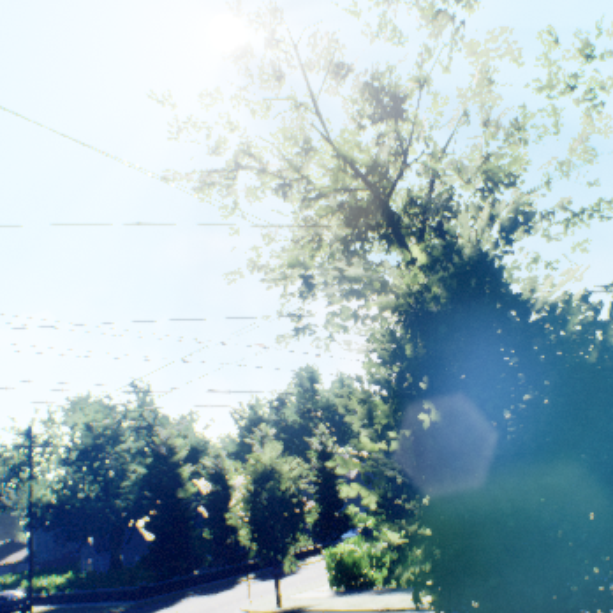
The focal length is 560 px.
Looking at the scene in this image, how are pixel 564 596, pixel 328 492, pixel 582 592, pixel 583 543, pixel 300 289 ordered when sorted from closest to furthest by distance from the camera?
pixel 582 592, pixel 583 543, pixel 564 596, pixel 300 289, pixel 328 492

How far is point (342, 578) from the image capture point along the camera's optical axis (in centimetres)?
2343

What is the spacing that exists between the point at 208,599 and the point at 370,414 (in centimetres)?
2685

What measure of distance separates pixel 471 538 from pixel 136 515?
4091cm

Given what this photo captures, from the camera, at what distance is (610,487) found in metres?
4.75

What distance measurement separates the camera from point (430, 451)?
19.2 feet

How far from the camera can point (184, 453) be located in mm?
39484

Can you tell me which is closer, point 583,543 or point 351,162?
point 583,543

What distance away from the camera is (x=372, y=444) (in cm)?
535

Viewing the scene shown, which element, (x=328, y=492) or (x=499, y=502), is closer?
(x=499, y=502)

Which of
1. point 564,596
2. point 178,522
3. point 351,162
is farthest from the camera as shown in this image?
point 178,522

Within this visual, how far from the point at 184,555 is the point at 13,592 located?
38.6ft

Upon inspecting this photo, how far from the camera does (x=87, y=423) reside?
4432 cm

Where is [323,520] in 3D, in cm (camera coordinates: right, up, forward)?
(166, -1874, 4804)

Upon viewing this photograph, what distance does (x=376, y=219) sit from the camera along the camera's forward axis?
2489cm

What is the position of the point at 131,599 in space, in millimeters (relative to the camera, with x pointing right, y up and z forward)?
(-10362, -17921, 34945)

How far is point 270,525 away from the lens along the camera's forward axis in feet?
70.8

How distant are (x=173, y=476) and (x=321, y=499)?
14780 millimetres

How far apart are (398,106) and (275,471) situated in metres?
14.9

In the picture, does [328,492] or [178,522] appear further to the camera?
[328,492]

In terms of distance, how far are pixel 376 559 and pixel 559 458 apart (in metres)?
19.2

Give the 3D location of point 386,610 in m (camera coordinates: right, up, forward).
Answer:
(2.61, -9.80, 17.17)

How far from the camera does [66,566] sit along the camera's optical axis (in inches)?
2441
